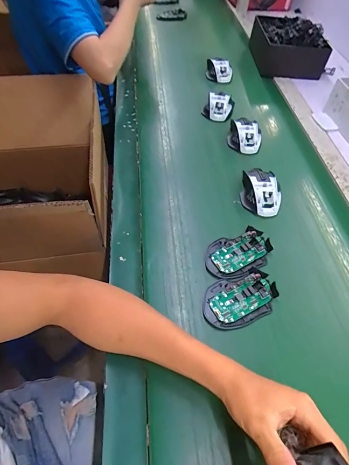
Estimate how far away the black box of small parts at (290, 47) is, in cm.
92.7
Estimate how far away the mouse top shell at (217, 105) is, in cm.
73.9
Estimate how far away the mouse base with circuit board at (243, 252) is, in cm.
49.4
